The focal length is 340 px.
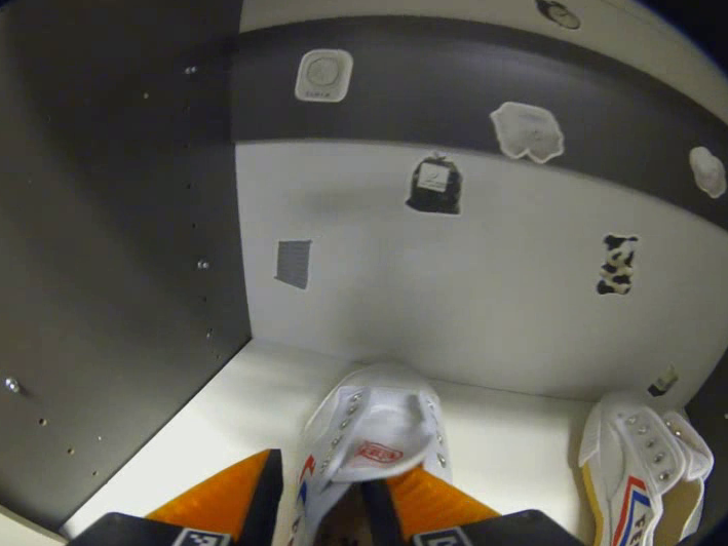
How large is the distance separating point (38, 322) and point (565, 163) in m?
0.287

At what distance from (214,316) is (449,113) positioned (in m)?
0.229

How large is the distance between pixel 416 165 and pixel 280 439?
22.2 centimetres

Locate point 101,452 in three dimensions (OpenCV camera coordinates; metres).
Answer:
(-0.152, 0.119, 0.118)

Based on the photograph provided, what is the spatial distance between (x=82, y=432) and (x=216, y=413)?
0.111 metres

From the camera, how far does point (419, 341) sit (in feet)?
0.780

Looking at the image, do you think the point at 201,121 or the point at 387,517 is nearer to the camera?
the point at 387,517

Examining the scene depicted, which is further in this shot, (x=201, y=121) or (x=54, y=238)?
(x=201, y=121)

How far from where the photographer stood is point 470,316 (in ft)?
0.718

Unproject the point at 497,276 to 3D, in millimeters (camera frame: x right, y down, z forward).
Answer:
(87, 1, 202)

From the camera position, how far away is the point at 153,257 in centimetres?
16.2

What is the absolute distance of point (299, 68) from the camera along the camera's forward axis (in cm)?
16.9

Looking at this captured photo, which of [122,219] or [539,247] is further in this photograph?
[539,247]

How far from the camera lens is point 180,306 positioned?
191mm

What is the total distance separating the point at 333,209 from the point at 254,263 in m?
0.083

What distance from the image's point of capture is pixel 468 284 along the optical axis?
20.9 cm

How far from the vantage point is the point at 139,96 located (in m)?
0.118

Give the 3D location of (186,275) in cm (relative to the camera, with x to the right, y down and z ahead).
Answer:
(-11.6, 0.0, 19.4)

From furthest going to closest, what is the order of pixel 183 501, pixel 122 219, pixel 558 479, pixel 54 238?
1. pixel 558 479
2. pixel 122 219
3. pixel 54 238
4. pixel 183 501

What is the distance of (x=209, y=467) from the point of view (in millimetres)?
160

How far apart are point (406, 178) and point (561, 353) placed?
18.2 centimetres

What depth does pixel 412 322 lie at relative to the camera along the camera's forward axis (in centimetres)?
23.2

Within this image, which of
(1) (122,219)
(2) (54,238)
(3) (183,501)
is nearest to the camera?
(3) (183,501)
